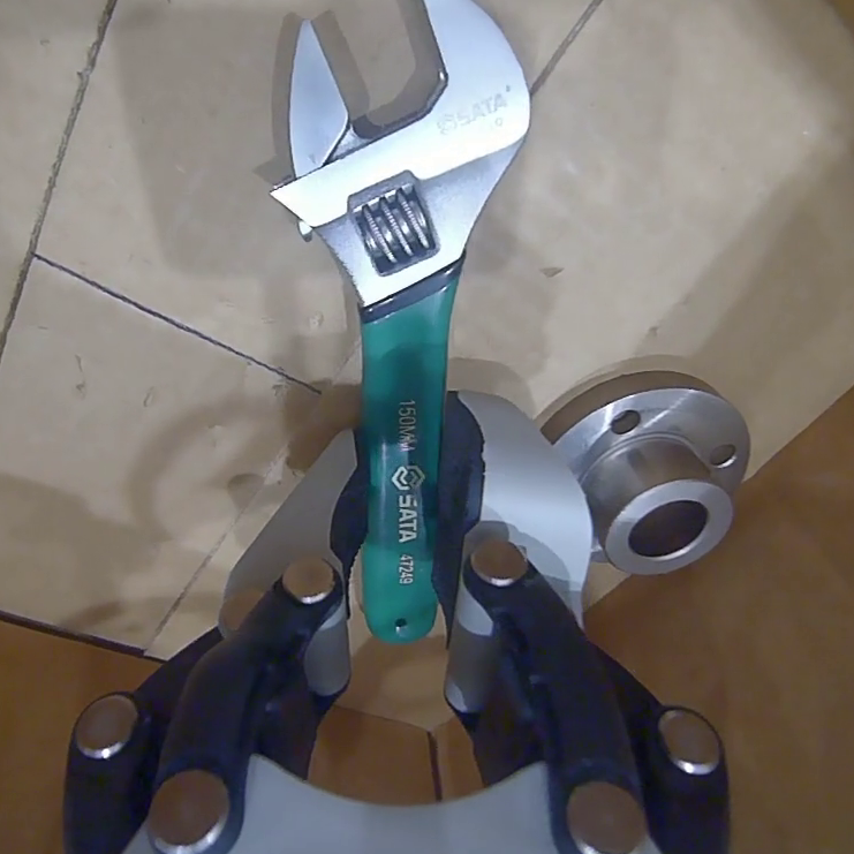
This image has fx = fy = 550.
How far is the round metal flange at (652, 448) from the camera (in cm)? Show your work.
Real span ≈ 4.7 cm
Endpoints: (621, 374), (699, 558)
Span in pixels = sqrt((699 - 621)^2 + (558 - 374)^2) = 200 px
Distance = focal length * real span / span in pixels = 550 * 4.7 / 200 = 12.9 cm
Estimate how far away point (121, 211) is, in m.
0.10
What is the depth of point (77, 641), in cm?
16.8
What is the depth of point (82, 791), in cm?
6.3
